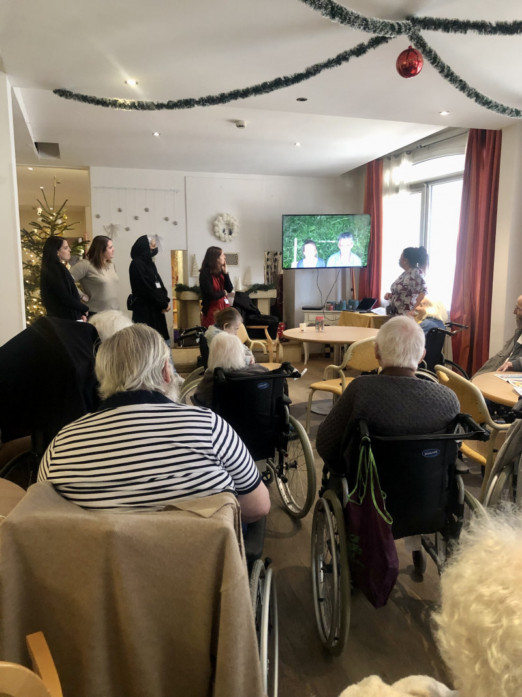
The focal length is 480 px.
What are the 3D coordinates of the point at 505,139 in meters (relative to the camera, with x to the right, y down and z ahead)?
(2.14, -1.83, 4.18)

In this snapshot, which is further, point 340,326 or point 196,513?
point 340,326

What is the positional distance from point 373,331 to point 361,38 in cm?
233

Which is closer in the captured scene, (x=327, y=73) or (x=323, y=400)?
(x=327, y=73)

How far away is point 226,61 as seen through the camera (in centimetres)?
288

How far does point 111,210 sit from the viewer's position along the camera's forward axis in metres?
6.66

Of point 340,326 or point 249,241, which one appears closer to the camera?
point 340,326

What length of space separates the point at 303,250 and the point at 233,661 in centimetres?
629

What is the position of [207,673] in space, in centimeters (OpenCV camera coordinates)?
(-10, 62, 91)

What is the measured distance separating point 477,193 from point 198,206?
3.87m

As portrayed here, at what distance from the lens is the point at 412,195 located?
6215 mm

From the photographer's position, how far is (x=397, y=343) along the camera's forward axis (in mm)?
1694

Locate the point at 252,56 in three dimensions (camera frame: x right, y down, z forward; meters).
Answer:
(-0.05, -1.72, 2.81)

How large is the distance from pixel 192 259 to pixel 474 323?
403cm

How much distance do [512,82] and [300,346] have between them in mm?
4022

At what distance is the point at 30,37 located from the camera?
262cm

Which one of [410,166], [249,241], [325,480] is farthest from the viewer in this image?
[249,241]

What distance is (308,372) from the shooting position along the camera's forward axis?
5.93 m

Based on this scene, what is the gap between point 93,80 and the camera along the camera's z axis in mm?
3172

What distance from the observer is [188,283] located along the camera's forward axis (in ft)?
23.3

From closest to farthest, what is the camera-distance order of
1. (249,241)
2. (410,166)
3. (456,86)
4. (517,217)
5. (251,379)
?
(251,379) → (456,86) → (517,217) → (410,166) → (249,241)

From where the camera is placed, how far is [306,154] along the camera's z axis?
595 cm

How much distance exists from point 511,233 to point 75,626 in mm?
4426
